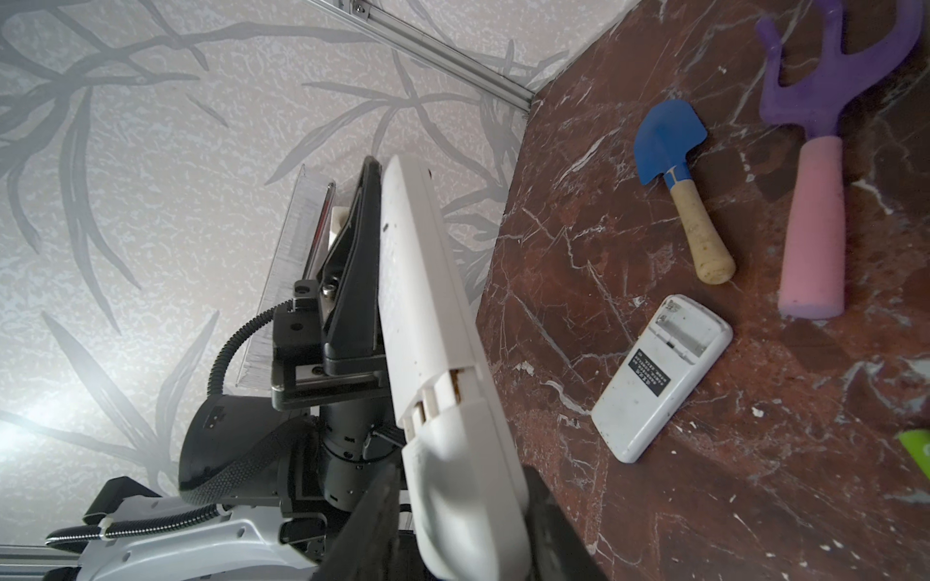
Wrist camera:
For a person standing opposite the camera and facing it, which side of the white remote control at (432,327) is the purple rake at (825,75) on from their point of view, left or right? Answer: left
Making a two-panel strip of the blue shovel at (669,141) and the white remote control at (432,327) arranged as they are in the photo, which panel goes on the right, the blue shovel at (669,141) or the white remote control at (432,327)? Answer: the blue shovel
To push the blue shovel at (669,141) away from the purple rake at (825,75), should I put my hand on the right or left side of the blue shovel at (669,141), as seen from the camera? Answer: right
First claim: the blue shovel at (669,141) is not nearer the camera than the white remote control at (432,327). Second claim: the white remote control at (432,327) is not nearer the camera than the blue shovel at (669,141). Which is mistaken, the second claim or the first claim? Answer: the second claim
